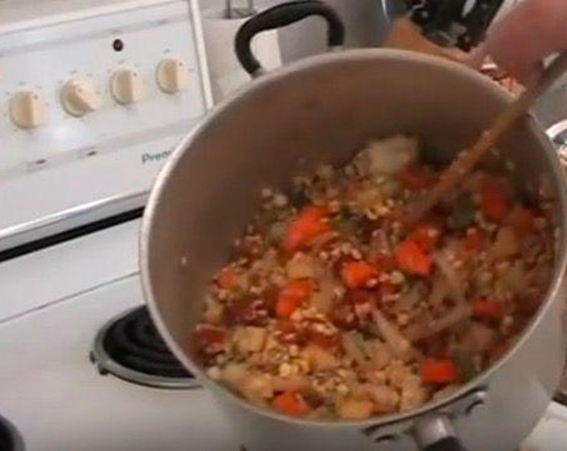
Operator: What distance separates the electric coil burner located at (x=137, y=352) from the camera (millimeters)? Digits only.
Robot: 1546
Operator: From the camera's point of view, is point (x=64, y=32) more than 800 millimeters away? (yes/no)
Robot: yes
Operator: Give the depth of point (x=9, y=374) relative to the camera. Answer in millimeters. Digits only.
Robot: 1536
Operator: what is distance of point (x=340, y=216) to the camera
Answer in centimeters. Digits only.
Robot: 141.5
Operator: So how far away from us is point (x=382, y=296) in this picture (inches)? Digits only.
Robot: 53.2
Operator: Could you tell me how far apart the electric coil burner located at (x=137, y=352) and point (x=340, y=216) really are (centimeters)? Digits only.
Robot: 24.0
